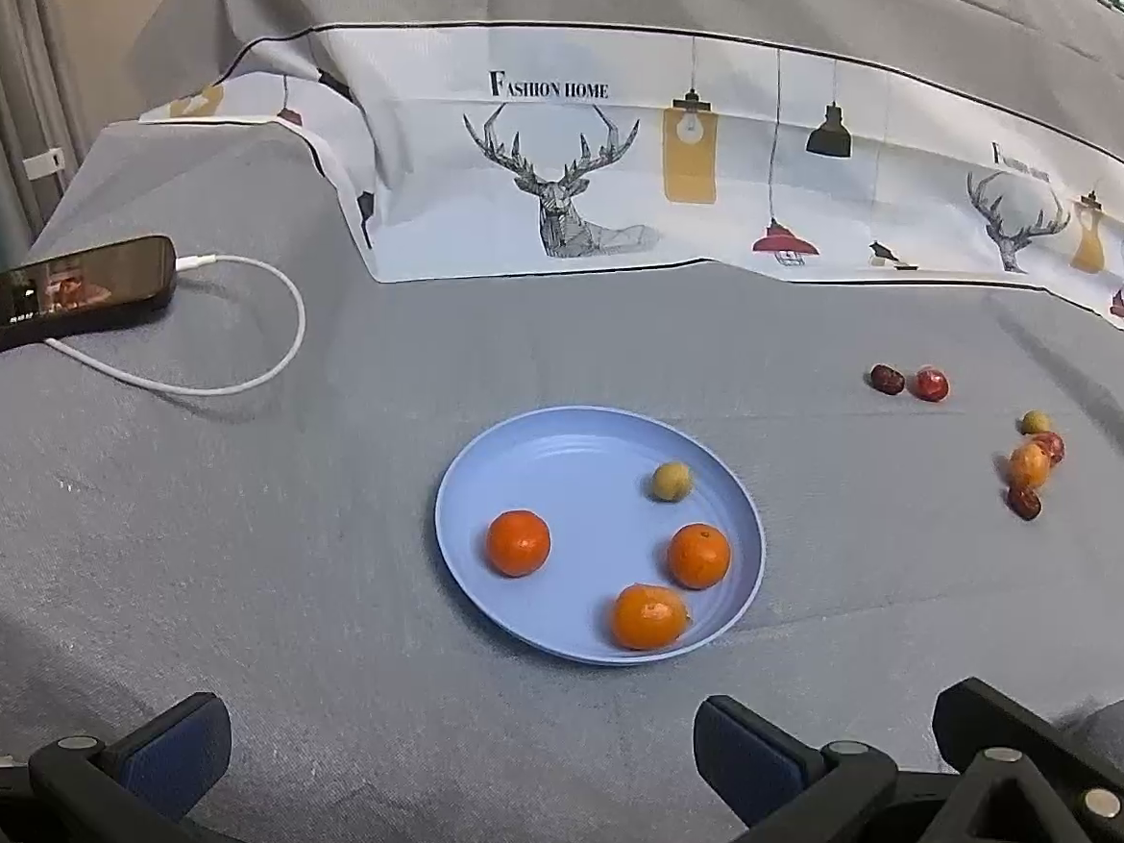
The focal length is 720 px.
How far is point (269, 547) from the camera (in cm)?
33.0
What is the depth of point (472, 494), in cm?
44.1
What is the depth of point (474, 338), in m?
0.57
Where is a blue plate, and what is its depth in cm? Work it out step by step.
Location: (575, 465)
Edges: (437, 535), (762, 535)
Size in the image = 762 - 437 = 325 px
Physical size: about 19.7 cm
Distance = focal length * physical size / size in the image = 720 * 19.7 / 325 = 43.6 cm
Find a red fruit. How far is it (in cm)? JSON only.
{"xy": [928, 387], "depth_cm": 52.5}
